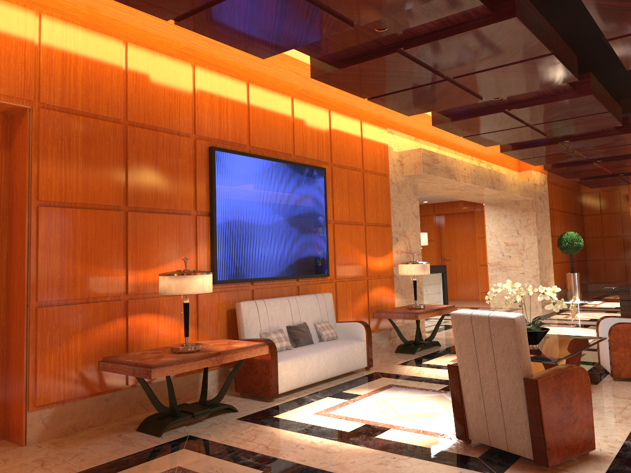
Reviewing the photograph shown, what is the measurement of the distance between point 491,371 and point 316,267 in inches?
143

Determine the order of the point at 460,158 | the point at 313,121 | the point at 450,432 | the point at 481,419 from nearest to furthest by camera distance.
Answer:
1. the point at 481,419
2. the point at 450,432
3. the point at 313,121
4. the point at 460,158

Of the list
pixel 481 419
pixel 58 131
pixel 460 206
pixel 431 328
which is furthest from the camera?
pixel 460 206

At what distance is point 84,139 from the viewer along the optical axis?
4694 millimetres

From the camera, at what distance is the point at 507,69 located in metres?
5.76

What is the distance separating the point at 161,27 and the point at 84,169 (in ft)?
5.74

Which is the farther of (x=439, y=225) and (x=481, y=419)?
(x=439, y=225)

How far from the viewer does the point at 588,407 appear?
3.57 metres

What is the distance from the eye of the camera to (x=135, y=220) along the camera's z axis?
5028 millimetres

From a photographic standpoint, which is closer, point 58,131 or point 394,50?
point 58,131

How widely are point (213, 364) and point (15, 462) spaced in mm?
1510

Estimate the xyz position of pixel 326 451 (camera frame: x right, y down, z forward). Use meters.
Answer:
(0.08, 1.66, 3.83)

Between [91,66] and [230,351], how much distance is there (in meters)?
2.77

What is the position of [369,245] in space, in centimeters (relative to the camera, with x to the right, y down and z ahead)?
(80, 46, 814)

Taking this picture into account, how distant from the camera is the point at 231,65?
620 centimetres

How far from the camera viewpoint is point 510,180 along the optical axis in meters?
12.5

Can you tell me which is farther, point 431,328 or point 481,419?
point 431,328

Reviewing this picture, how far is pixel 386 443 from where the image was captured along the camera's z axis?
397 centimetres

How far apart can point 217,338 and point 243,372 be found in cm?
48

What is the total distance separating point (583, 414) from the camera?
3.53 m

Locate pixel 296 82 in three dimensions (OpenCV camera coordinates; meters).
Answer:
(-0.24, -1.73, 7.12)

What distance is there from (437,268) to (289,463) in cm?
1027

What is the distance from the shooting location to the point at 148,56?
528 centimetres
